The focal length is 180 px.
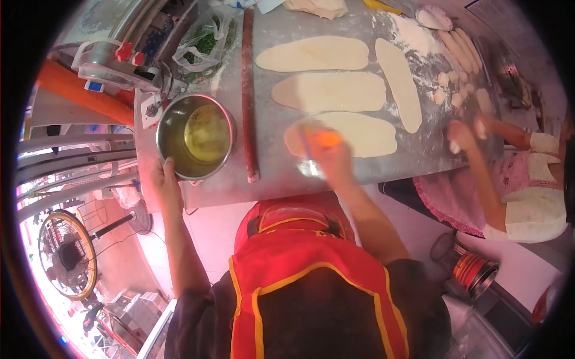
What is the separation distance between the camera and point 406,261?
0.876 feet

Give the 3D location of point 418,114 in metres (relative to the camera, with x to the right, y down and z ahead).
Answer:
(0.388, -0.219, 0.473)

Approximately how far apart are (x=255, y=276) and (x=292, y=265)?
0.160 ft

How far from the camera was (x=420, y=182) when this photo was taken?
76.2cm

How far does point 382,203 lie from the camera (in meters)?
1.453

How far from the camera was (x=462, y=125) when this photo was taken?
15.74 inches

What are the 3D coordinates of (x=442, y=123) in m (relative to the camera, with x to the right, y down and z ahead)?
(0.516, -0.210, 0.488)

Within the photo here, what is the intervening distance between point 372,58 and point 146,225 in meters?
1.925

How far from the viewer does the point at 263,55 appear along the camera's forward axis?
0.419m

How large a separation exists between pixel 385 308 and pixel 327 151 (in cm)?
27.6

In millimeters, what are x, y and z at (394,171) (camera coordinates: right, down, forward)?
(291, -32, 510)

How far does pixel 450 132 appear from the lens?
0.452 m

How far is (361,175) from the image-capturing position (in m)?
0.507

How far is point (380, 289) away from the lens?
0.615ft

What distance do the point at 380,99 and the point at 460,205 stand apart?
21.10 inches

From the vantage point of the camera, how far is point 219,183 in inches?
19.13

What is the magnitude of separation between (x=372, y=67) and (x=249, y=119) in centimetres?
39.1

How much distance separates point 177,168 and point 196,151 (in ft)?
0.202
